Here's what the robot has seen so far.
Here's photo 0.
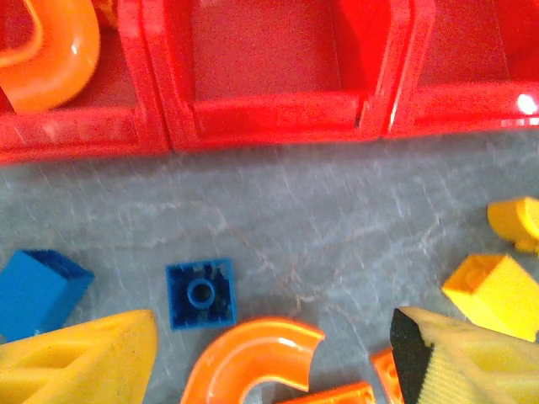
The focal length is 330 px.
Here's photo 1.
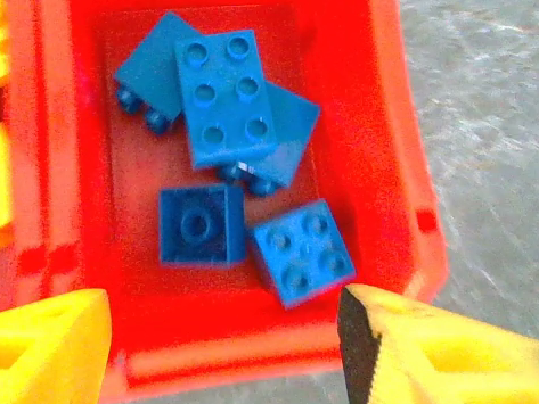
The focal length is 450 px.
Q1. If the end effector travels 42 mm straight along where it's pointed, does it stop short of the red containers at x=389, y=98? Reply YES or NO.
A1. YES

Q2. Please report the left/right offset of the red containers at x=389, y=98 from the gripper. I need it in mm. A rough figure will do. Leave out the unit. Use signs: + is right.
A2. 57

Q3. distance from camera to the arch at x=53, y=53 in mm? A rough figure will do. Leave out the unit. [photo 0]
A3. 185

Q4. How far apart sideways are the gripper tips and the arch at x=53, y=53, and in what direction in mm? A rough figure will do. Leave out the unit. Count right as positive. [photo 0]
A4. -123

